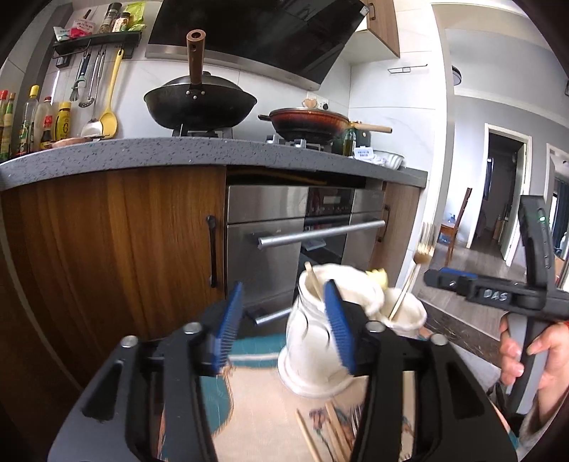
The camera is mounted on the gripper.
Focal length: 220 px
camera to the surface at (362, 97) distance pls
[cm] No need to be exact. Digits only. 115
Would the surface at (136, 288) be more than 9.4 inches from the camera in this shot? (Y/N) Y
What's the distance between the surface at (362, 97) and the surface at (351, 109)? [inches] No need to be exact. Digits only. 5
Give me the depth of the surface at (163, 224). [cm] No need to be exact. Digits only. 34
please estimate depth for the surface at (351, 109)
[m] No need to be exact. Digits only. 1.24
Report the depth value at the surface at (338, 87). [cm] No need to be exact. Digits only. 115
